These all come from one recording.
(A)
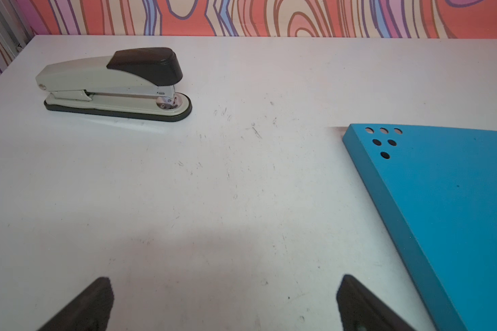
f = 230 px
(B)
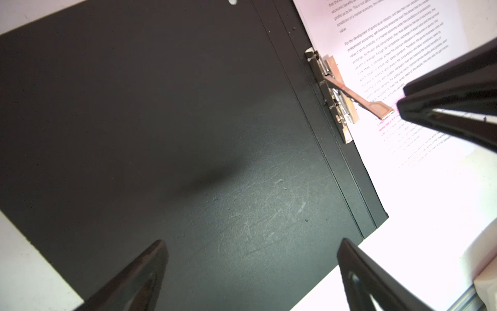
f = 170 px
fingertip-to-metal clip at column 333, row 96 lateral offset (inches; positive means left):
-3.5
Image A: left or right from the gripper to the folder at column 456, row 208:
right
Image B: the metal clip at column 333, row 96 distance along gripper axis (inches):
4.8
